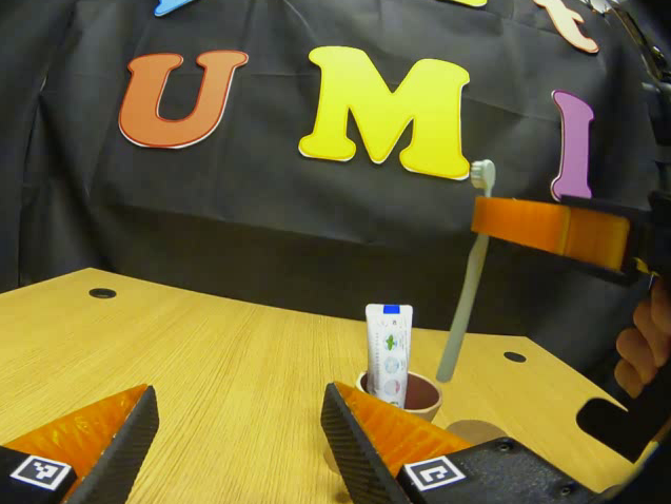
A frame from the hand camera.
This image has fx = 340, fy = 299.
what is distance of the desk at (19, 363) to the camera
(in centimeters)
In camera coordinates, the desk at (19, 363) has a depth of 22.6 cm.
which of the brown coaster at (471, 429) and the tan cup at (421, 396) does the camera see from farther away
Of the two, the brown coaster at (471, 429) and the tan cup at (421, 396), the farther is the brown coaster.
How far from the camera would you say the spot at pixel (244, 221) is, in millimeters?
The spot at pixel (244, 221) lies at roughly 615 mm from the camera.
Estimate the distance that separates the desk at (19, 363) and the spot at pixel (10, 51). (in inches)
Going straight from the desk at (19, 363) to the spot at pixel (10, 51) covers 29.1 in.
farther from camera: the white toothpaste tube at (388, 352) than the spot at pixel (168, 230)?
No
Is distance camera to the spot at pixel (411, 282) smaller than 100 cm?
Yes
